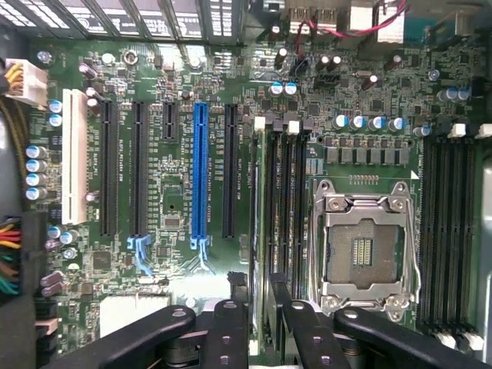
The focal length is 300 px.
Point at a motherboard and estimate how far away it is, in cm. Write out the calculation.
Position in the image: (257, 163)
Edges: (28, 197), (434, 202)
Size in pixels = √((434 − 28)² + (202 − 197)²) = 406 px
Actual size ≈ 28.0 cm
Distance from the camera = focal length × actual size / size in pixels = 300 × 28.0 / 406 = 20.7 cm
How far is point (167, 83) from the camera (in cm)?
20.7
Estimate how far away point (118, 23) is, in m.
0.19
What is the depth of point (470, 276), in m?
0.22
